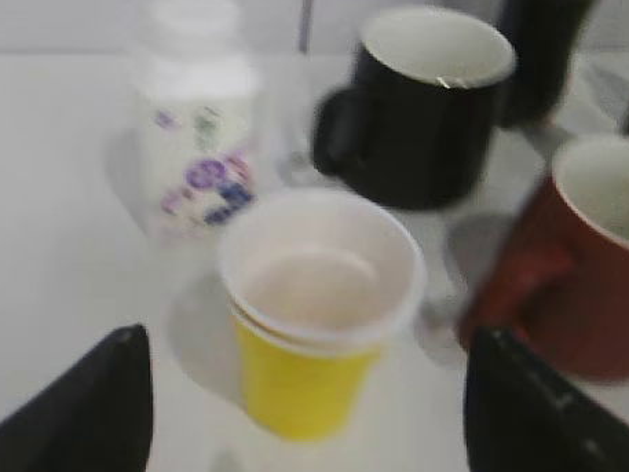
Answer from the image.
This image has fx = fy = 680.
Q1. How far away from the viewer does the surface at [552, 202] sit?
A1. The depth is 0.281 metres.

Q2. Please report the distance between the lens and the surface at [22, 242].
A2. I'd say 0.338 metres.

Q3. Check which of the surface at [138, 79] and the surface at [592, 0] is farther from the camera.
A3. The surface at [592, 0], by depth.

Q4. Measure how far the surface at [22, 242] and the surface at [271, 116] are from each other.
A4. Around 0.171 metres, point to point.

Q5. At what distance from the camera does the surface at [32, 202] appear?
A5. Its depth is about 0.358 metres.

